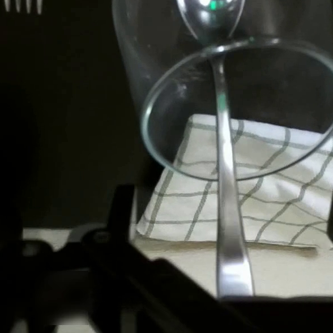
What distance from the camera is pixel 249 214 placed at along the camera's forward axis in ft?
1.269

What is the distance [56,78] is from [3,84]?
1.37 inches

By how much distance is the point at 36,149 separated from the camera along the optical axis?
317 mm

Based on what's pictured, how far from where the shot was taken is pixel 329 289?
442mm

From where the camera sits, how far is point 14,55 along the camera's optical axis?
0.799 ft

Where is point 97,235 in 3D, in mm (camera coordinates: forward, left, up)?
(118, 20, -20)

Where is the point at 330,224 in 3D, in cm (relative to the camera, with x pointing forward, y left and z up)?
(16.6, -6.5, -2.3)

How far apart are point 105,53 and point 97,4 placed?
0.032m

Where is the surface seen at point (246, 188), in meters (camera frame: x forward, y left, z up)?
(0.351, -0.067, -0.019)

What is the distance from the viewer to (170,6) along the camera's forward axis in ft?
0.606

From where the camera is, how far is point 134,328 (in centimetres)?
10.0

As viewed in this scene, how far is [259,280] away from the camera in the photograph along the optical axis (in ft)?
1.422

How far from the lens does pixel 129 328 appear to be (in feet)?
0.327

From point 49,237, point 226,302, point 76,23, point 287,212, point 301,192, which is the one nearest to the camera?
point 226,302

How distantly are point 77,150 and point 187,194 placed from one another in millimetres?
96

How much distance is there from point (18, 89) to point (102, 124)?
2.45 inches

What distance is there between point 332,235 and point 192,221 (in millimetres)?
212

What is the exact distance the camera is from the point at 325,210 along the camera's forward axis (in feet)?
1.182

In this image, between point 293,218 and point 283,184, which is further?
point 293,218

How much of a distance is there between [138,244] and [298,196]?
17.1cm

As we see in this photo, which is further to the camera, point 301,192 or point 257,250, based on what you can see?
point 257,250

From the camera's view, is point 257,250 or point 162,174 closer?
point 162,174

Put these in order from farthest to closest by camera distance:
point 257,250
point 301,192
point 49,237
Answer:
1. point 257,250
2. point 49,237
3. point 301,192
